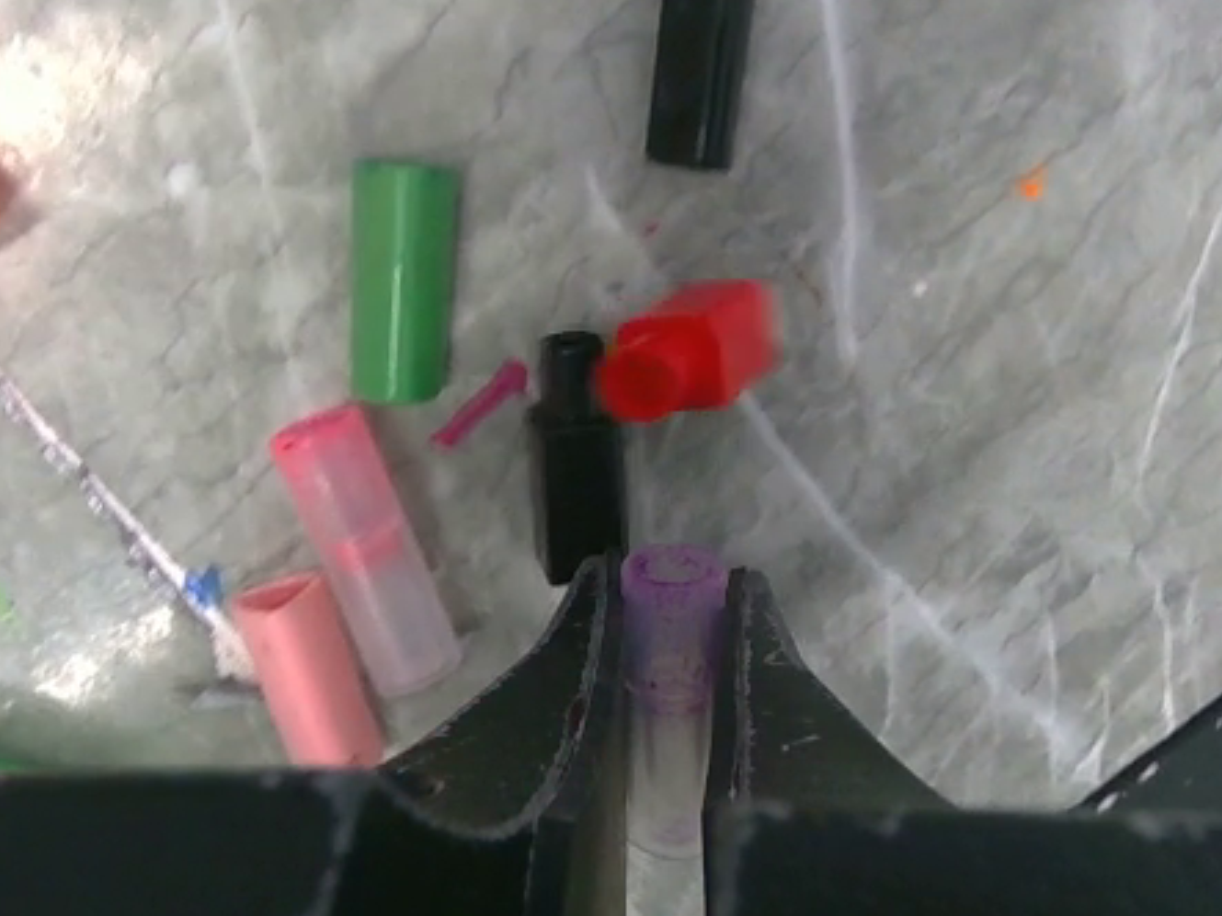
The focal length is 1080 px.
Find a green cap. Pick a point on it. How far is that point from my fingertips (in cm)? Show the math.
Where the fingertips would meet: at (692, 590), depth ~ 14.9 cm
Green cap: at (404, 200), depth ~ 13.2 cm
Ahead = object depth - fingertip depth = 13.2 - 14.9 = -1.7 cm
Right of the fingertips ~ -3.5 cm
Down from the fingertips ~ -5.0 cm
Distance = sqrt(ahead**2 + right**2 + down**2) = sqrt((-1.7)**2 + (-3.5)**2 + (-5.0)**2) = 6.3 cm
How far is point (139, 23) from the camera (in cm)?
12.7
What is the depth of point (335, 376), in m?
0.14
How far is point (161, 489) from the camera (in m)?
0.14
